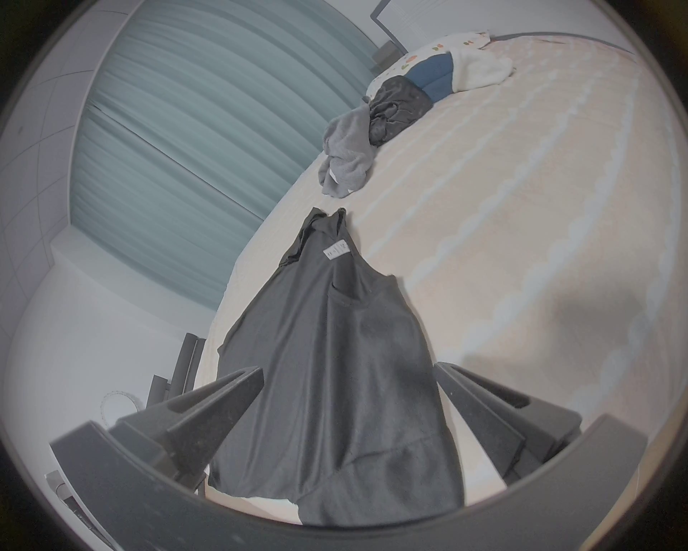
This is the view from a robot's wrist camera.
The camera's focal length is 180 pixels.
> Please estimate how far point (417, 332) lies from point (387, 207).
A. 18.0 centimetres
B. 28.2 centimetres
A
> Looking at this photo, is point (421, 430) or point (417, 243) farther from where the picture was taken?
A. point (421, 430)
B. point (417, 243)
B
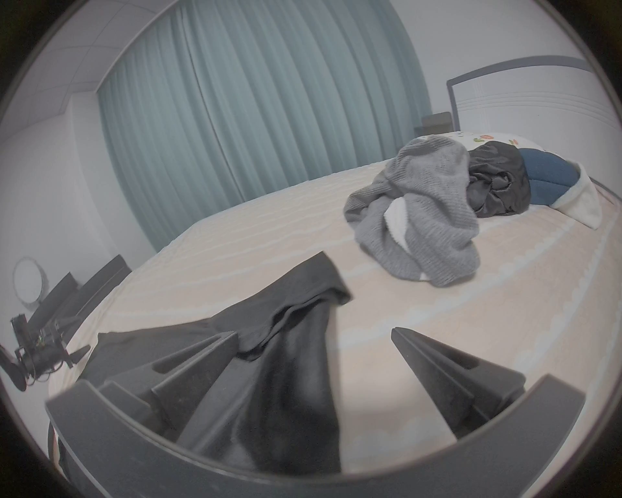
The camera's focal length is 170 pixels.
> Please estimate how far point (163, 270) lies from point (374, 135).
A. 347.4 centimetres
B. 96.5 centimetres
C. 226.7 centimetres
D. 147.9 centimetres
D
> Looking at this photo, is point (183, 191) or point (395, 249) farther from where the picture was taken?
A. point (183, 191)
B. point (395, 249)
A
